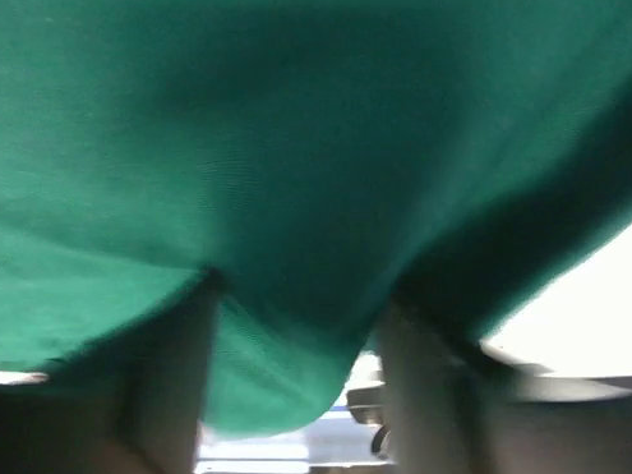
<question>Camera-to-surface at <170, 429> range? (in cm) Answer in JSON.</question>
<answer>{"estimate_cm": 9.2}</answer>
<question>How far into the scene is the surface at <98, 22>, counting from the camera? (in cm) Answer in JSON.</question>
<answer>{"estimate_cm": 6.5}</answer>
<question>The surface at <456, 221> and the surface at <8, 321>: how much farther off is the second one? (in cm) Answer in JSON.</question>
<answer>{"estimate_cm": 5.8}</answer>
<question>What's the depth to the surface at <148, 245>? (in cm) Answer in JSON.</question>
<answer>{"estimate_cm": 11.7}</answer>
